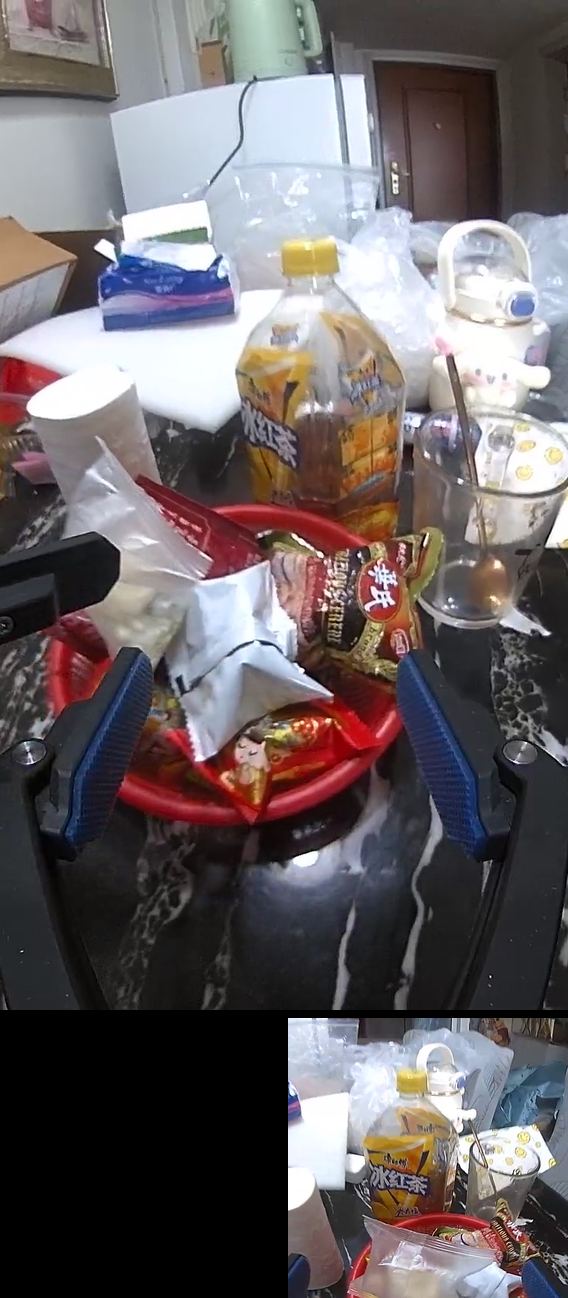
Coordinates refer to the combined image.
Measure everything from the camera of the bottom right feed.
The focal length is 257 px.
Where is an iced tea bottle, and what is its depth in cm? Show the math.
Location: (408, 1159)
Edges: (364, 1150), (458, 1139)
Apparent size = sqrt((458 - 364)**2 + (1150 - 1139)**2) = 95 px
Real size ~ 9.9 cm
Depth = focal length * real size / apparent size = 257 * 9.9 / 95 = 26.8 cm
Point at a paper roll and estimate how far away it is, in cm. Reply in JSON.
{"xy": [293, 1226], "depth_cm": 19.9}
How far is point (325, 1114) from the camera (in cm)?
40.7
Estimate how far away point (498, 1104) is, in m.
1.42
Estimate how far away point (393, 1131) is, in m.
0.24
